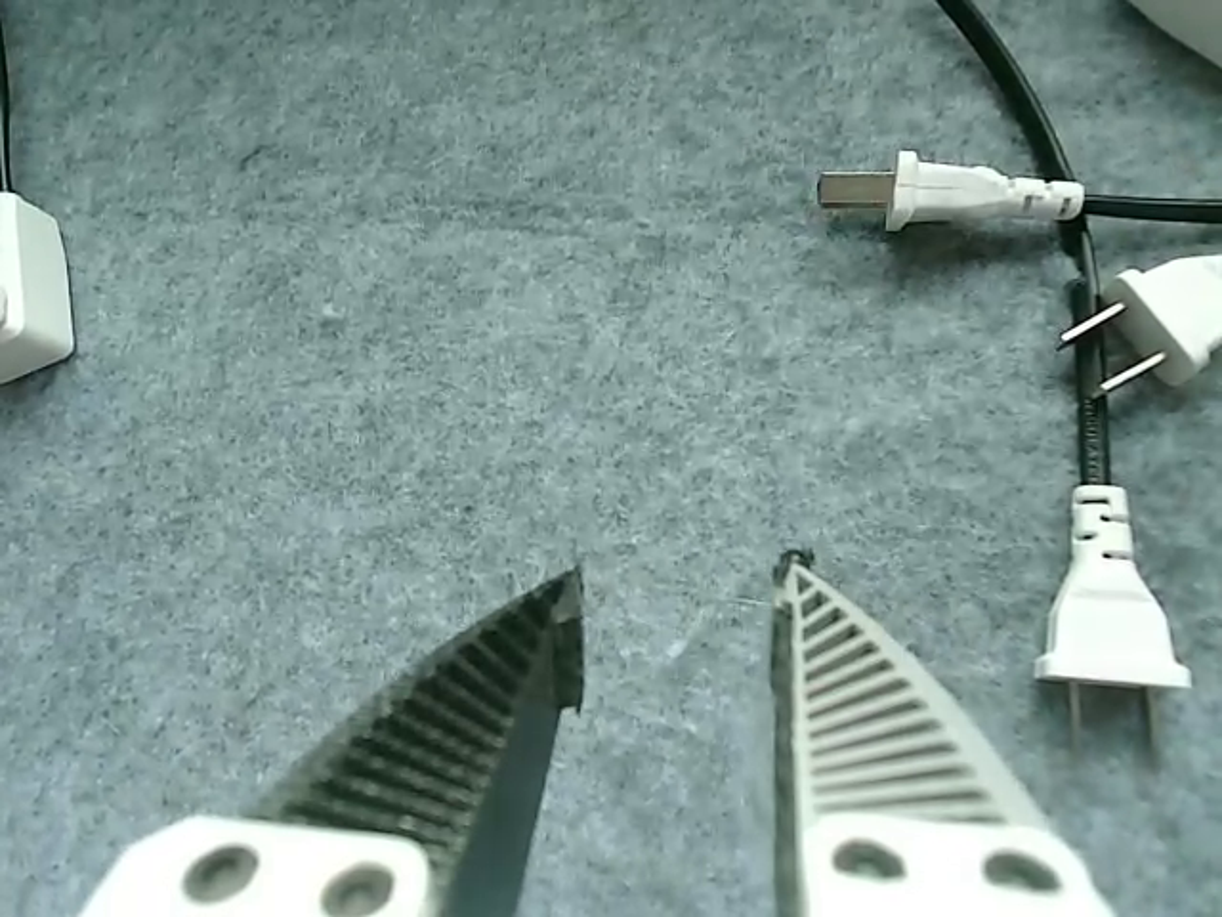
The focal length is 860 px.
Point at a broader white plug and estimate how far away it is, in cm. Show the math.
Pixel: (1165, 306)
Edges: (1137, 269), (1150, 370)
Size in the image = √((1150 - 1137)² + (370 - 269)²) = 102 px
Real size ≈ 2.0 cm
Distance = focal length × real size / size in the image = 860 × 2.0 / 102 = 16.9 cm
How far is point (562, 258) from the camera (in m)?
0.217
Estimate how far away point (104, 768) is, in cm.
21.6
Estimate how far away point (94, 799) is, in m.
0.214
